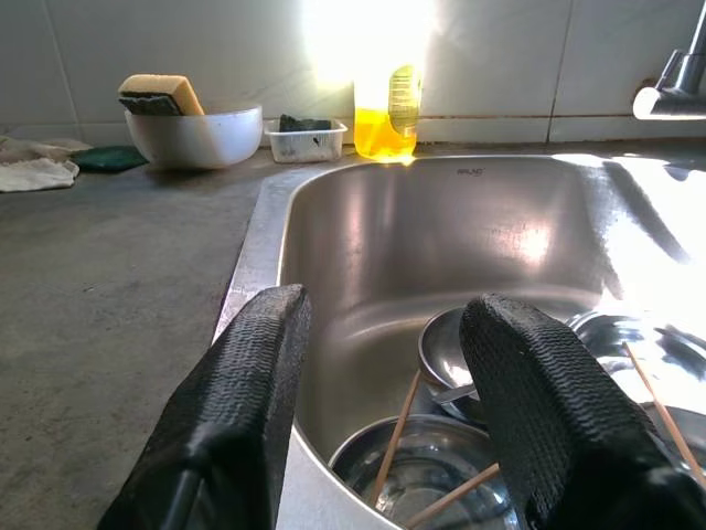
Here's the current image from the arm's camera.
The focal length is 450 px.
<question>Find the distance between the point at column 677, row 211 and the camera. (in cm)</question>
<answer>about 47.4 cm</answer>
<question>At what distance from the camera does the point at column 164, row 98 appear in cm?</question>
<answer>about 39.3 cm</answer>
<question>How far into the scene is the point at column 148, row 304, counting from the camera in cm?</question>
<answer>about 21.9 cm</answer>
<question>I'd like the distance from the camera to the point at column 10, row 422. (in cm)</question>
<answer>about 14.8 cm</answer>
